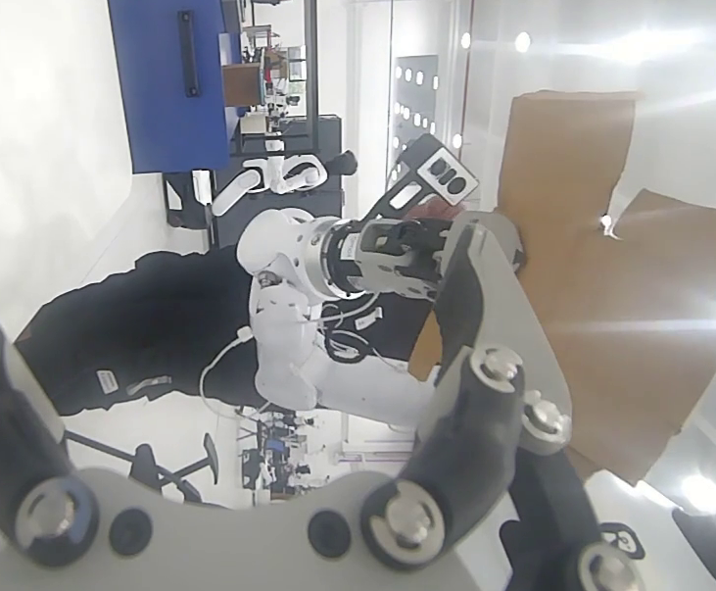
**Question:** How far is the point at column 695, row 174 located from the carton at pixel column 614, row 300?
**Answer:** 5.84 meters

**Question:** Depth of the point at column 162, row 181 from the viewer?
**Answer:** 3.43 meters

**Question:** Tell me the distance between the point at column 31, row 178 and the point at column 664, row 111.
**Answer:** 6.20 meters

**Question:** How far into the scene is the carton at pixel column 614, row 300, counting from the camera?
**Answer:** 0.30 meters

